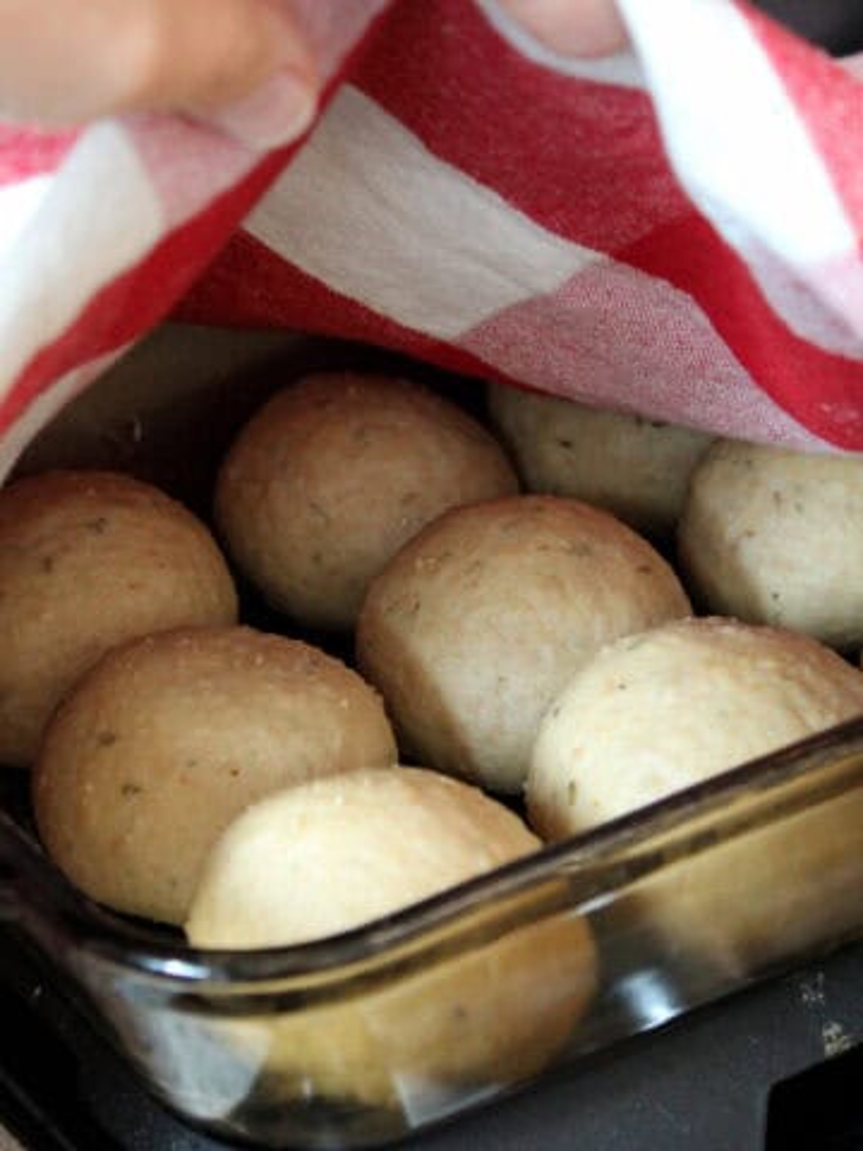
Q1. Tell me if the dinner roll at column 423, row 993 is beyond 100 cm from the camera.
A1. no

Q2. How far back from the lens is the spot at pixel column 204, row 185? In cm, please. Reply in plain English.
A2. The spot at pixel column 204, row 185 is at a depth of 45.6 cm.

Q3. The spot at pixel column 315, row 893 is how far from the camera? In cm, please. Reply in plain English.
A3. From the viewpoint of this photo, the spot at pixel column 315, row 893 is 46.7 cm away.

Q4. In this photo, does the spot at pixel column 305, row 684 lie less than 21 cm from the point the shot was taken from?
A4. no

